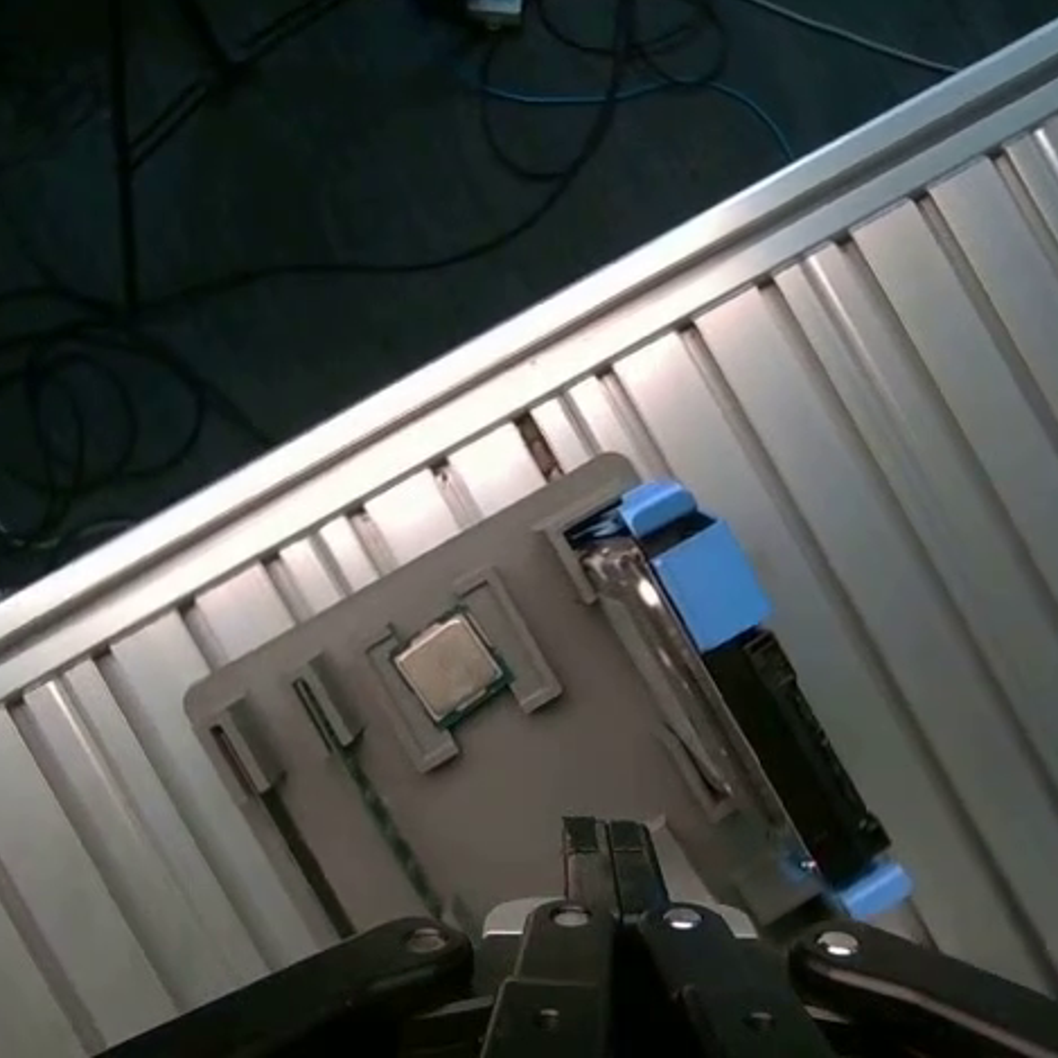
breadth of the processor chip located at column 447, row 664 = 3 cm
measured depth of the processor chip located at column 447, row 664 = 35 cm
